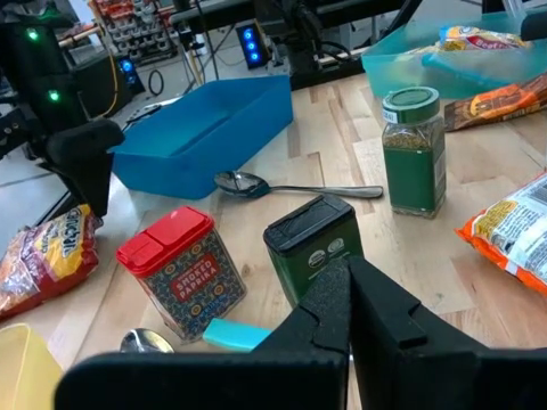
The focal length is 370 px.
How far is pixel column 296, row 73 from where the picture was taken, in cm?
approx. 72.1 centimeters
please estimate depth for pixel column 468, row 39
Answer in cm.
approx. 48.6 centimeters
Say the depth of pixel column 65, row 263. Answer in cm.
approx. 38.0 centimeters
